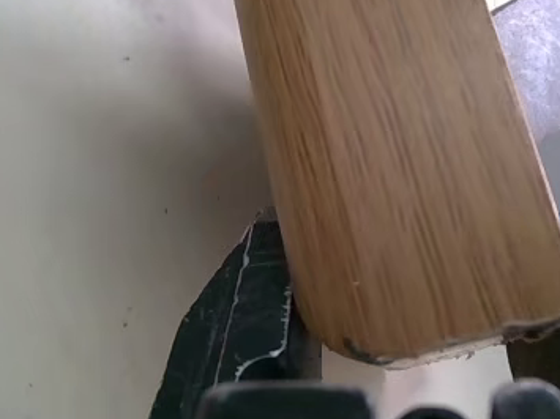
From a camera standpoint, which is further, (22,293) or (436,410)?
(22,293)

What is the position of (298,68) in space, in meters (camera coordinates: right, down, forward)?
(0.002, -0.017, 0.076)

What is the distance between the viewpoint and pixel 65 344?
0.125m

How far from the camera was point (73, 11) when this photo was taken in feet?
0.526

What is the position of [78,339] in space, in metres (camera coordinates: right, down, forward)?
(-0.039, 0.025, 0.127)

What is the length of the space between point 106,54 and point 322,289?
11.5cm

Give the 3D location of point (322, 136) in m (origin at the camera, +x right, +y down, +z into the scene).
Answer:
(0.005, -0.009, 0.072)

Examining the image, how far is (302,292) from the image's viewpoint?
0.071m

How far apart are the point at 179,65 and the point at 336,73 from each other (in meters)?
0.109

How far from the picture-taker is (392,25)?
0.075m

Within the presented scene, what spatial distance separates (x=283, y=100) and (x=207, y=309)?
27mm

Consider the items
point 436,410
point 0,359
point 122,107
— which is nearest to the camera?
point 436,410

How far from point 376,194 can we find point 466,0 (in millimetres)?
28

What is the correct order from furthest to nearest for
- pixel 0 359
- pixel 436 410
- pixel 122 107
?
pixel 122 107 → pixel 0 359 → pixel 436 410

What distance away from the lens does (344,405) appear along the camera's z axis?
61 millimetres

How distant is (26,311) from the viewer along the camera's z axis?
124mm

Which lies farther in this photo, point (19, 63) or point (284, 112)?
point (19, 63)

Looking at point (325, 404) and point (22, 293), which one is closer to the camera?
point (325, 404)

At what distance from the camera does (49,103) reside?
146mm

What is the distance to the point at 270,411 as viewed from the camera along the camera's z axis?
63 mm

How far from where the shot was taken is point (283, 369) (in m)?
0.065
